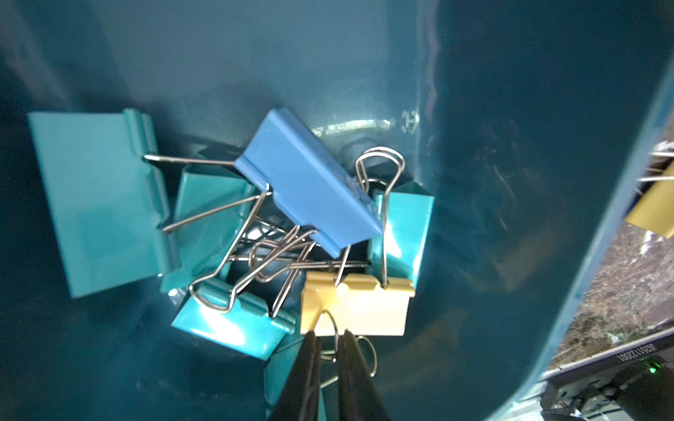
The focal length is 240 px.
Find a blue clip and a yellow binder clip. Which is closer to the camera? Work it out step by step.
Blue clip: pixel (310, 182), depth ≈ 7.7 cm
Yellow binder clip: pixel (357, 309), depth ≈ 10.8 cm
Compare the depths: 7.7 < 10.8
Closer to the camera: blue clip
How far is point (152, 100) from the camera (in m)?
0.083
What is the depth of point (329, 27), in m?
0.083
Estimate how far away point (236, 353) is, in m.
0.132
